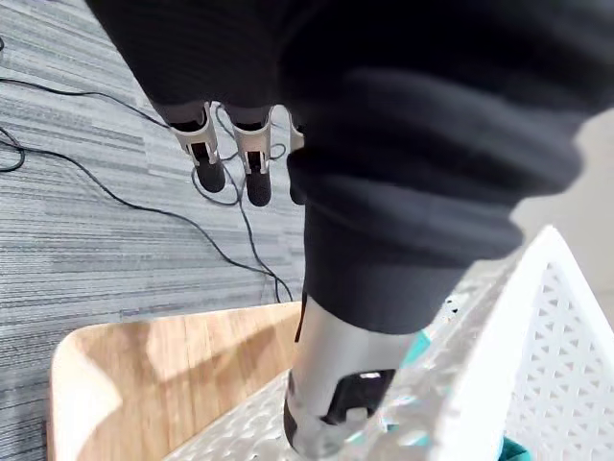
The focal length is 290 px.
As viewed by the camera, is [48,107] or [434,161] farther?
[48,107]

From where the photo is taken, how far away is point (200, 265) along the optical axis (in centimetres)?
70.3

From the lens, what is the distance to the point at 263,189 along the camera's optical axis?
17.7 centimetres

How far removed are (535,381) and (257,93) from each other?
10.55 inches

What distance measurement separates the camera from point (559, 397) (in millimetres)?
204

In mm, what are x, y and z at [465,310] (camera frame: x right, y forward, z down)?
(56, 107, 26)

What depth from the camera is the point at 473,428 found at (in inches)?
2.43

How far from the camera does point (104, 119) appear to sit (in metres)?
0.691

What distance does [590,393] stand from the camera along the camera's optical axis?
0.187 meters

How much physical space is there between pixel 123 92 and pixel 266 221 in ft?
1.631

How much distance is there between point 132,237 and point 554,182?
0.722 metres

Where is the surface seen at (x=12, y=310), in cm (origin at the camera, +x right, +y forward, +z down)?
(-47.9, 45.5, 11.2)

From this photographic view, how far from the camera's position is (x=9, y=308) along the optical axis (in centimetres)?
45.3

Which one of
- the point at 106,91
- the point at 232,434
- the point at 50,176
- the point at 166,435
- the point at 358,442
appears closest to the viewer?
the point at 358,442

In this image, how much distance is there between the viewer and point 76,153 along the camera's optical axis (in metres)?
0.617

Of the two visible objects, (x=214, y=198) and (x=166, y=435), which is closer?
(x=166, y=435)

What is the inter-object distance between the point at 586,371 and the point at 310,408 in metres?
0.224

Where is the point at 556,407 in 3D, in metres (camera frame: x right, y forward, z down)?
(0.173, 0.203, 0.119)

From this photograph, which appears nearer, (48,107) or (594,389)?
(594,389)

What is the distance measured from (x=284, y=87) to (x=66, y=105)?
33.90 inches

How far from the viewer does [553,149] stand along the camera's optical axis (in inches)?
1.54

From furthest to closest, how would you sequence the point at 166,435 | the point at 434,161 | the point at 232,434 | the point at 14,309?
1. the point at 14,309
2. the point at 166,435
3. the point at 232,434
4. the point at 434,161

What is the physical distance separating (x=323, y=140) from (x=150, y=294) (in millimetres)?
667
